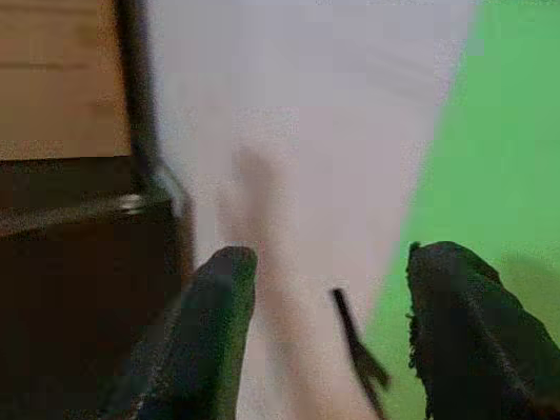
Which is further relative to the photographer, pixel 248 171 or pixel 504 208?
pixel 248 171

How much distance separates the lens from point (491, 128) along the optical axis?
153 mm

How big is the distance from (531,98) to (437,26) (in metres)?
0.05

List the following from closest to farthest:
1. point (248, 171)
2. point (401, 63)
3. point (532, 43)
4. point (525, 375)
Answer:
point (525, 375)
point (532, 43)
point (401, 63)
point (248, 171)

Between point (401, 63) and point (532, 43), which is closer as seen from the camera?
point (532, 43)

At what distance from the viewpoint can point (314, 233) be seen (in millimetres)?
279

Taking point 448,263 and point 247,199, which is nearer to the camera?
point 448,263

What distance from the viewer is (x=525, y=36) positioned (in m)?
0.14

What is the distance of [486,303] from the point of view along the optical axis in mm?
69

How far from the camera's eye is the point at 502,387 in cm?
6.0

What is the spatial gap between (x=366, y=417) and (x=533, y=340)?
23.3 centimetres

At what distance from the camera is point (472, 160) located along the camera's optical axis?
16.3 centimetres

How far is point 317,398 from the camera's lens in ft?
1.06

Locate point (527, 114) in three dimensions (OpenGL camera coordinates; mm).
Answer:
(83, 32, -140)

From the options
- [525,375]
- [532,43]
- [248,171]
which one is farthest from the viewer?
[248,171]

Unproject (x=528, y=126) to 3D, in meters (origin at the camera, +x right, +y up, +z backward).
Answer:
(0.084, 0.028, -0.140)

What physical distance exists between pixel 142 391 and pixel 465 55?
0.509 ft

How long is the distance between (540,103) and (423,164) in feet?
0.18

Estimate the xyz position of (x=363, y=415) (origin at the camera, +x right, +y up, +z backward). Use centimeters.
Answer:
(5.4, -13.2, -26.9)

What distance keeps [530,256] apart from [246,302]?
0.11 meters

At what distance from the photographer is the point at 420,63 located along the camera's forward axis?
175 millimetres

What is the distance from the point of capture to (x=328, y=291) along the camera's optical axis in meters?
0.28
